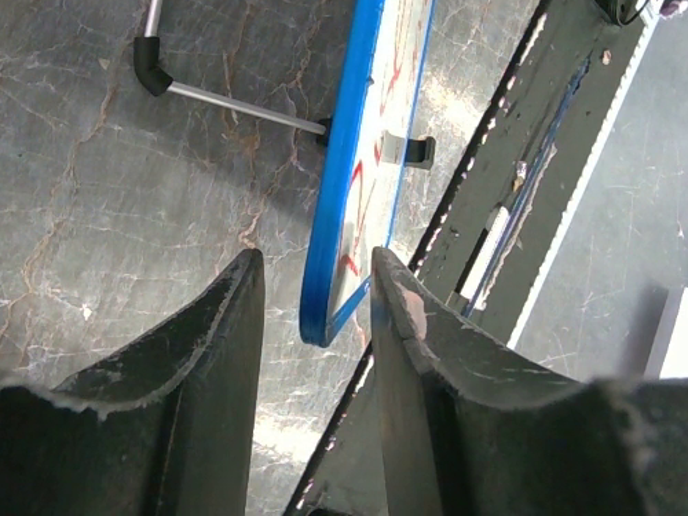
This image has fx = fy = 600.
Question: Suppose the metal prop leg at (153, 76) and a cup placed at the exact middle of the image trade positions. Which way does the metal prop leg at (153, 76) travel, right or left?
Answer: right

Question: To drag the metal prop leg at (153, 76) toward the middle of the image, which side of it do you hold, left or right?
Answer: right

